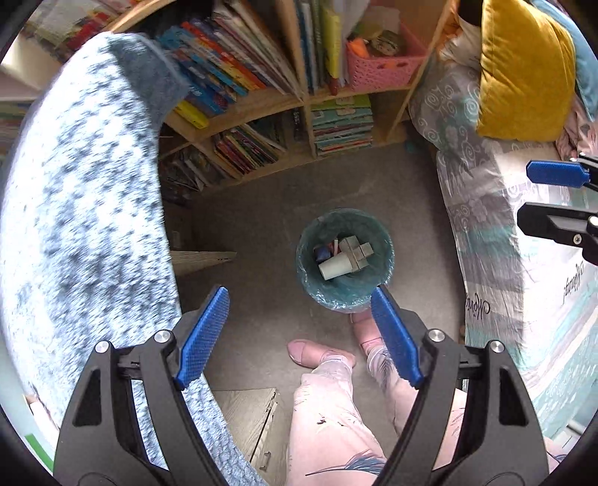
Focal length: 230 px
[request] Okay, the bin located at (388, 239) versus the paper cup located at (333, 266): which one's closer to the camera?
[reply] The bin.
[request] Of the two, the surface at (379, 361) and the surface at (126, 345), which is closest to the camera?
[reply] The surface at (126, 345).
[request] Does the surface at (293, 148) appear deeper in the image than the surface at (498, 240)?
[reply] Yep.
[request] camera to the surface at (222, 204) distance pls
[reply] 86.8 cm.
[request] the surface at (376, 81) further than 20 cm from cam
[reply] Yep.
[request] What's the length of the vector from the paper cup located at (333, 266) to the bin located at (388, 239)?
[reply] 21.4 cm.
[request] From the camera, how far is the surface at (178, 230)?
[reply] 71.8 cm.
